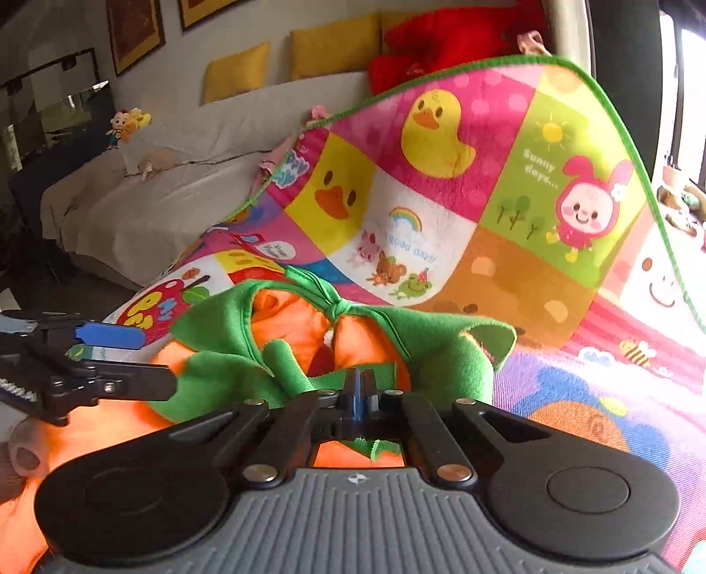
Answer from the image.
Input: Looking at this photo, what's the depth of pixel (249, 43)? (Unit: centimetres)
Output: roughly 115.9cm
Input: Which one is deeper in the image, pixel (420, 191) or pixel (264, 145)?
Output: pixel (264, 145)
Input: What's farther from the viewpoint: pixel (511, 113) or pixel (400, 370)?
Output: pixel (511, 113)
Input: Not the pixel distance, the real one: how far is pixel (511, 113) from pixel (249, 43)? (Unit: centimetres)
Output: roughly 147.7cm
